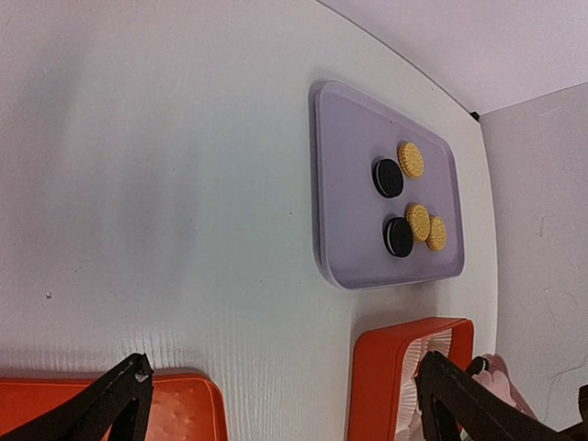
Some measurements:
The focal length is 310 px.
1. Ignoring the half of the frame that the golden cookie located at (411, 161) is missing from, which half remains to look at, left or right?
Right
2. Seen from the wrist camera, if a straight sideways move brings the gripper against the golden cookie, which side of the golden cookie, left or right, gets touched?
Left
